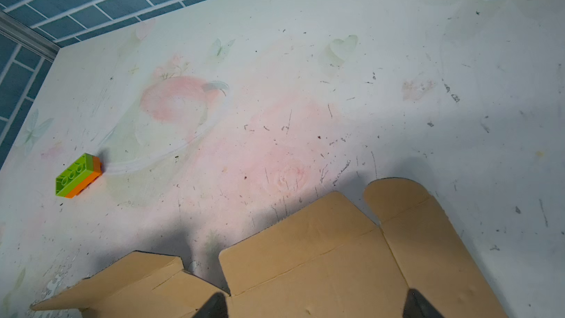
Operator: Which of the green-and-orange toy brick and the cardboard at (320, 277) is closer to the fingertips of the robot arm?
a. the cardboard
b. the green-and-orange toy brick
Robot: a. the cardboard
